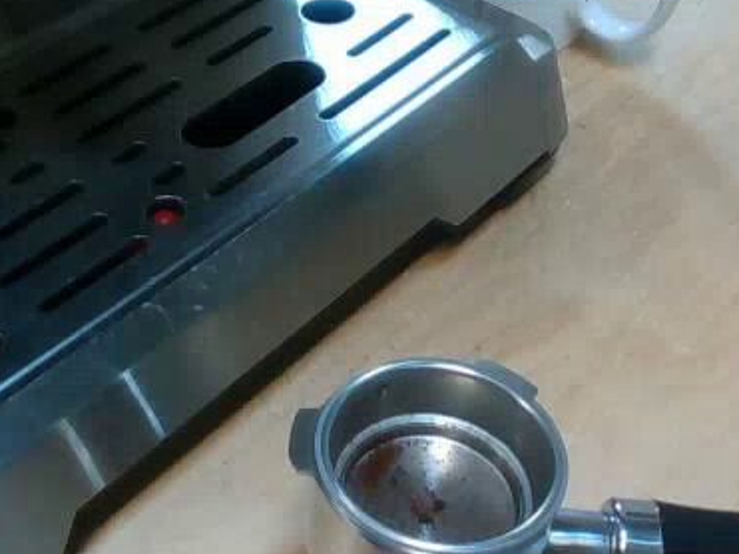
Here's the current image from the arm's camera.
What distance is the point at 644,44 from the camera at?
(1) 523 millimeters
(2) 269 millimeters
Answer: 1
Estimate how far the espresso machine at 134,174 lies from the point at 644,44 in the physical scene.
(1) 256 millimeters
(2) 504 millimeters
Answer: 1
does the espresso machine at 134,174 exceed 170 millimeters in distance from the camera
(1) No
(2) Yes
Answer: 2
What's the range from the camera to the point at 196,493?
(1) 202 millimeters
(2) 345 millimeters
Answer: 2
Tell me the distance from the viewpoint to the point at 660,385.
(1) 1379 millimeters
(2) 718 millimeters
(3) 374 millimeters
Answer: 3
